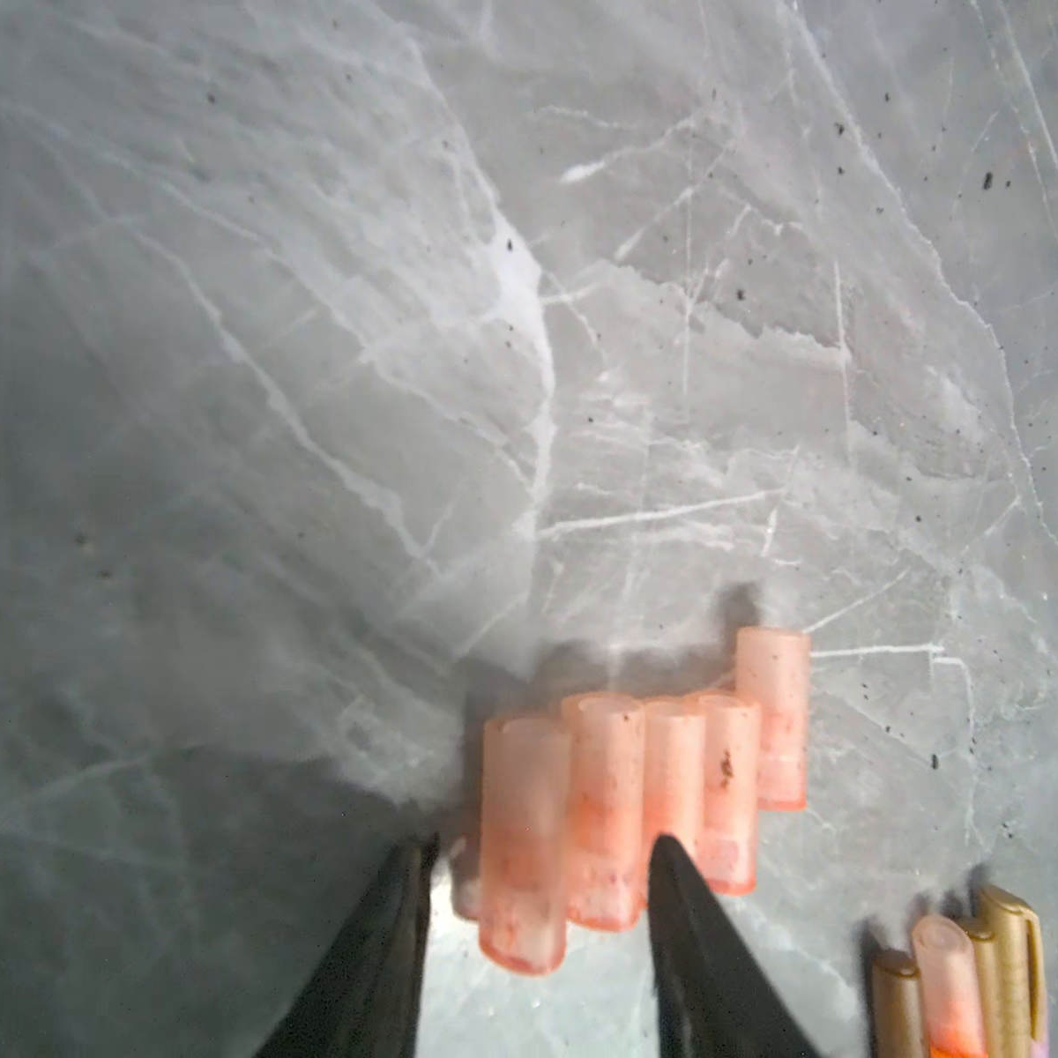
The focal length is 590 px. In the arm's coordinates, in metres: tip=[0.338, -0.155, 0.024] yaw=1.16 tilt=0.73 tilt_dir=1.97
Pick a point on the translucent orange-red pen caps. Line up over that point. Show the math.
Translucent orange-red pen caps: at (644, 779)
Where the gripper would land: (539, 860)
Error right in the image ≈ 0.023 m
Error up in the image ≈ 0.008 m
Image right, in the arm's axes = (cos(yaw), sin(yaw)) = (cos(1.16), sin(1.16)) = (0.399, 0.917)
Image up, in the arm's axes = (-sin(yaw), cos(yaw)) = (-0.917, 0.399)
Move = error right × image right + error up × image up = 0.023 × (0.399, 0.917) + 0.008 × (-0.917, 0.399) = (0.002, 0.024) m
Goal = tip + move = (0.338, -0.155) + (0.002, 0.024) = (0.340, -0.131) m
Length of the move = √(0.002² + 0.024²) = 0.024 m
Lined up before moving (within 0.02 m)? 0.024 ≥ 0.02, so no
